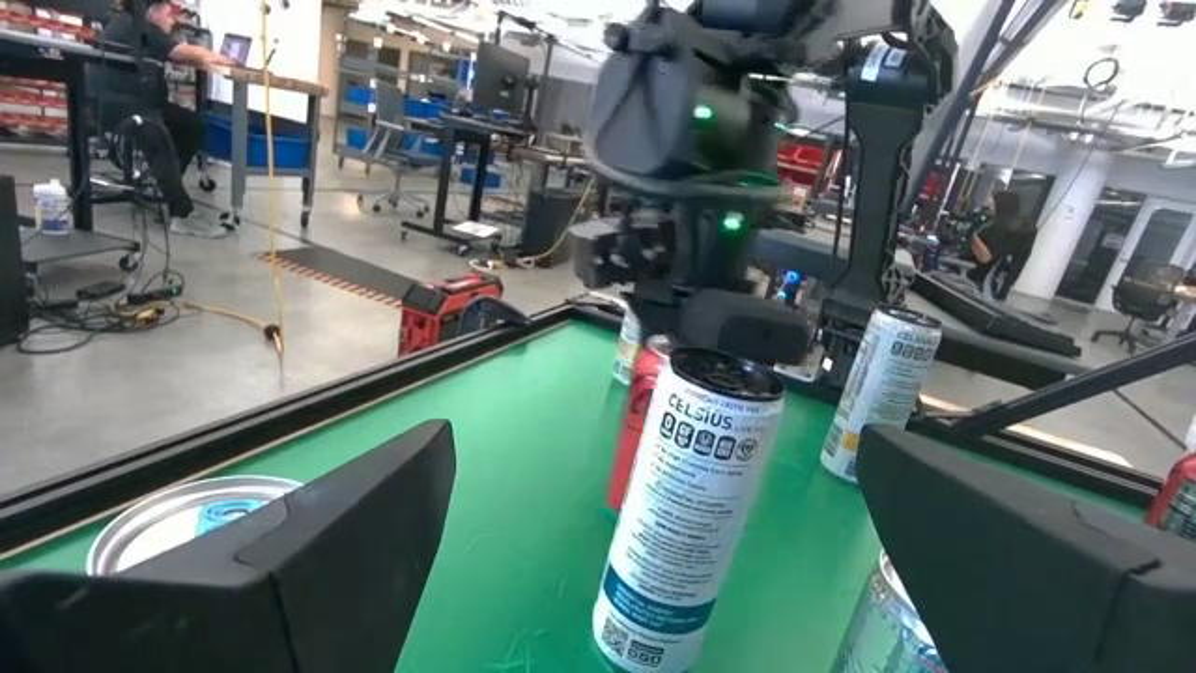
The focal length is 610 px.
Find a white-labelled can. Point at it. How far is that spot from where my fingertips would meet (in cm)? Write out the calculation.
Where the fingertips would meet: at (659, 448), depth: about 11.0 cm
White-labelled can: at (683, 505), depth: about 25.7 cm
Ahead = object depth - fingertip depth = 25.7 - 11.0 = 14.7 cm
Right of the fingertips: about 2.4 cm
Down from the fingertips: about 5.0 cm
Distance = sqrt(ahead^2 + right^2 + down^2) = sqrt(14.7^2 + 2.4^2 + 5.0^2) = 15.7 cm
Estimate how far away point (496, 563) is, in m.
0.341
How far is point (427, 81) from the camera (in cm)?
426.1
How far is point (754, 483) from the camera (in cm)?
26.0
